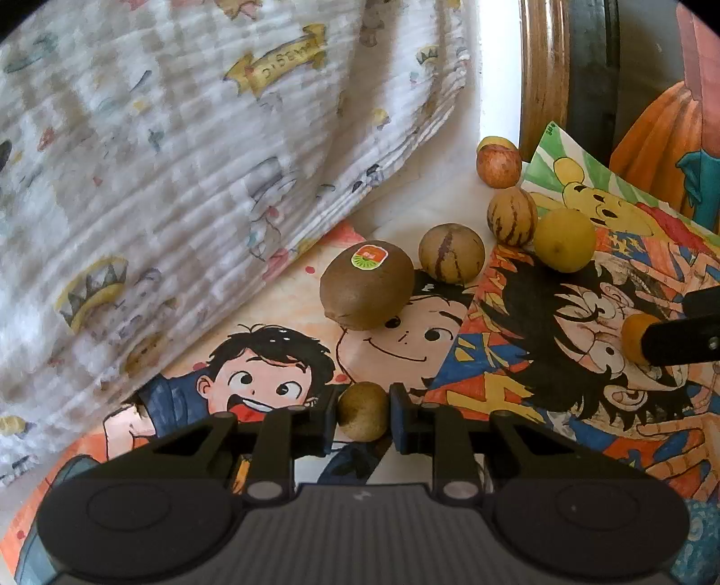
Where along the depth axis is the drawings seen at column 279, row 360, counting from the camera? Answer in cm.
Approximately 19.7 centimeters

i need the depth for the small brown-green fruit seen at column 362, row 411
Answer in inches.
Approximately 5.4 inches

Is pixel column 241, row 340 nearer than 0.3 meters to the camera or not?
Yes

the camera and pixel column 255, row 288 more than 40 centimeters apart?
No

